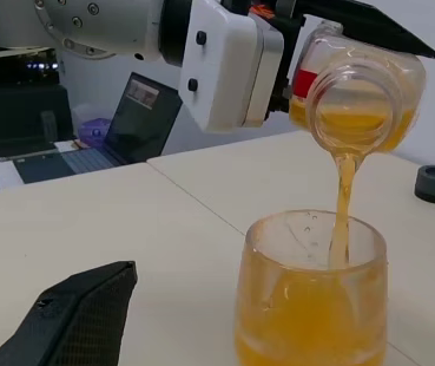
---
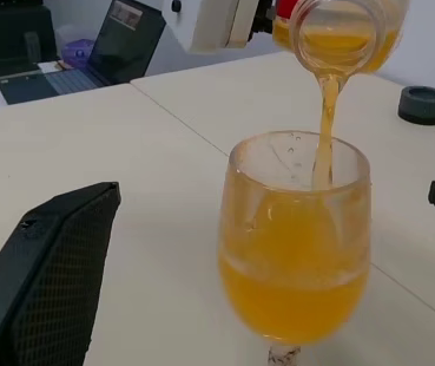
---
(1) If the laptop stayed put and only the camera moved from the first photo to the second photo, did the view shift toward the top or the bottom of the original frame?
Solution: The bottom
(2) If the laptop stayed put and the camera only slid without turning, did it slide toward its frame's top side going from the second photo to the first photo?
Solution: Yes
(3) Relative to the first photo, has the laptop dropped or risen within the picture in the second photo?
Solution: Risen
